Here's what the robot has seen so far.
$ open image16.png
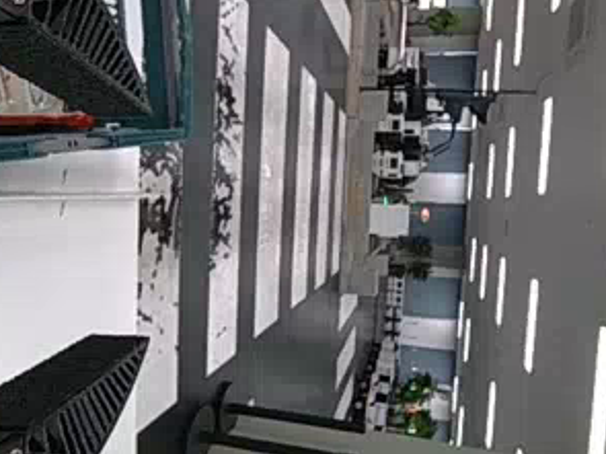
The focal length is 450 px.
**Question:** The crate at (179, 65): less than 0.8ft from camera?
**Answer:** no

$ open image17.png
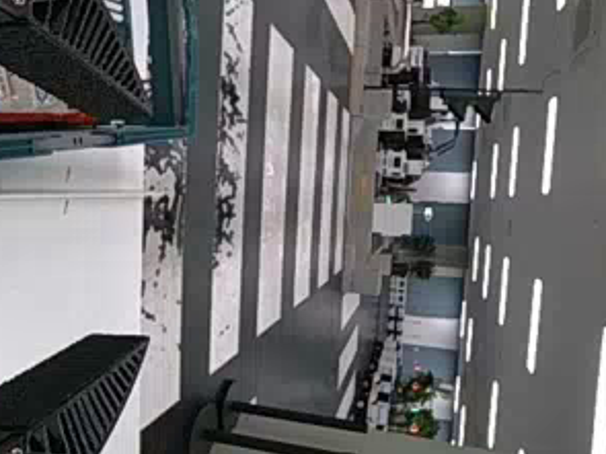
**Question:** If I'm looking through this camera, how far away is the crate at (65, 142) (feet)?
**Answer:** around 1.0ft

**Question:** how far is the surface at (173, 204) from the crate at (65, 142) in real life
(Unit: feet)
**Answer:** around 6.1ft

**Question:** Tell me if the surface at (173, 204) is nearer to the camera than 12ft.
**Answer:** yes

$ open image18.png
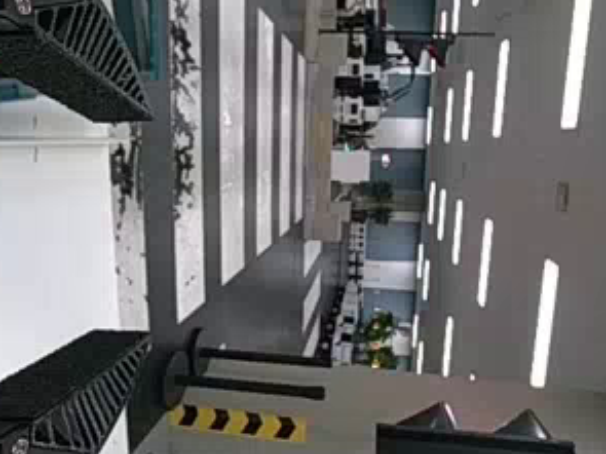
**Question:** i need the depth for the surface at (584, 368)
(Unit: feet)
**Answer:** around 10.6ft

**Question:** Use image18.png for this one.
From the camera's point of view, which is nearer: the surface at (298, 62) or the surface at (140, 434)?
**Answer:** the surface at (140, 434)

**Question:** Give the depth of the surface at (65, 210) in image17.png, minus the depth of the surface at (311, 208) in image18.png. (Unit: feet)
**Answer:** -21.1ft

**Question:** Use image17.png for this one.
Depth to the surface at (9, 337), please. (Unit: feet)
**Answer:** around 1.4ft

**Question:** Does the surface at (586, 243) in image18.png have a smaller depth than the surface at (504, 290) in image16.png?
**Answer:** yes

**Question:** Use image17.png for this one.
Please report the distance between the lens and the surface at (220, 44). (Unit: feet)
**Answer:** around 8.0ft

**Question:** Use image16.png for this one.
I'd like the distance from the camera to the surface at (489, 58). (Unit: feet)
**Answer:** around 36.9ft

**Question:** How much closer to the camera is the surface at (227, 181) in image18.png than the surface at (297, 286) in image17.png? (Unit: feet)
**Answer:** 2.9ft

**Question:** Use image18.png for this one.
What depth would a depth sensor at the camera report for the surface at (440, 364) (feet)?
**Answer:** around 30.5ft

